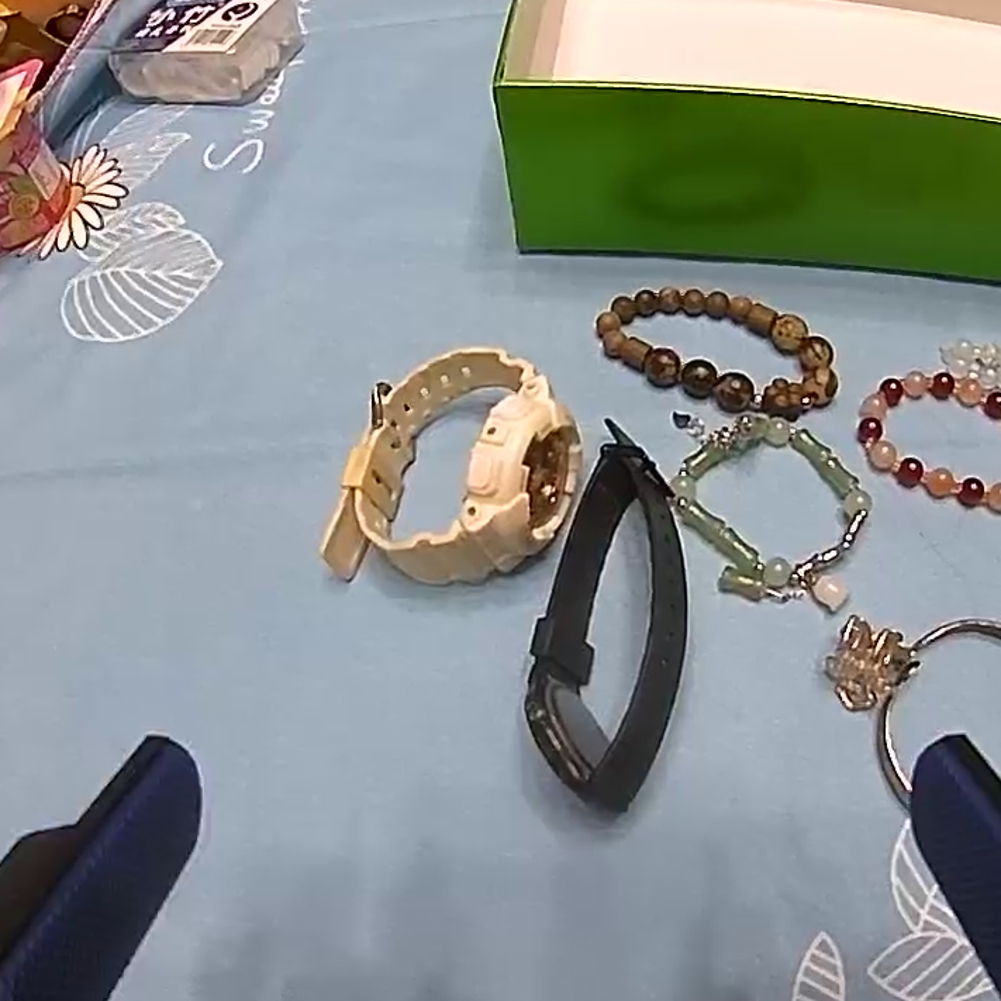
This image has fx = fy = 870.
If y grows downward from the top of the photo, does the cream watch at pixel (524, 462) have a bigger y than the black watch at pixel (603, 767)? no
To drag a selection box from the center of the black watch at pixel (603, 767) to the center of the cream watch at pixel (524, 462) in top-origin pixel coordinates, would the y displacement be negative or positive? negative
